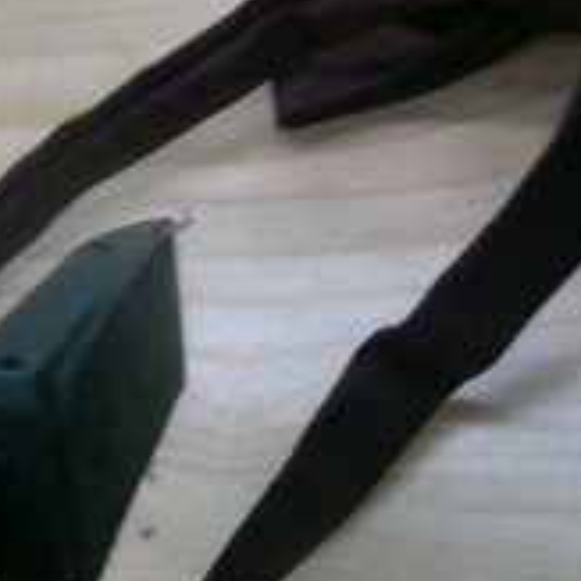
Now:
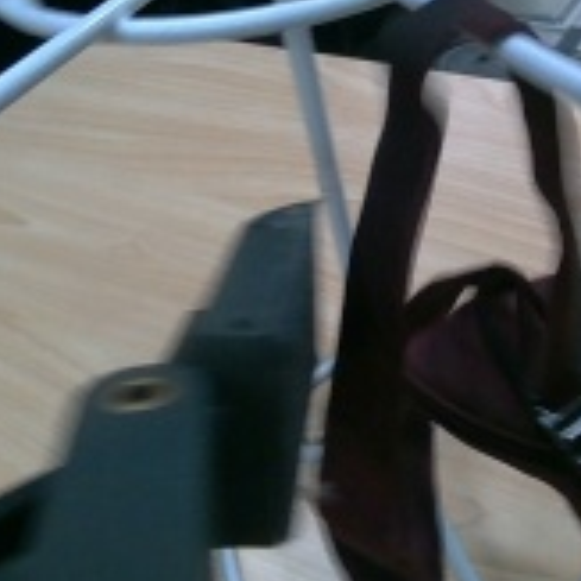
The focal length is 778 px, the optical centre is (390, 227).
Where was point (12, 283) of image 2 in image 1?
out of view
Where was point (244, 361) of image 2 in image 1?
on the gripper
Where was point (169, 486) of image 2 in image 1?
on the gripper
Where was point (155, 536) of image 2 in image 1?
on the gripper
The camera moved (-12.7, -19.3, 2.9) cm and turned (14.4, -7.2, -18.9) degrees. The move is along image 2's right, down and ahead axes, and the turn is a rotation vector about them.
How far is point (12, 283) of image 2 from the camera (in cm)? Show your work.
Match in image 1: out of view, so can't triangulate
Depth by eye ~ 38.4 cm
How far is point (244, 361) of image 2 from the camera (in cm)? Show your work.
Match in image 1: it moves with the camera, so can't triangulate
Depth by eye ~ 7.4 cm
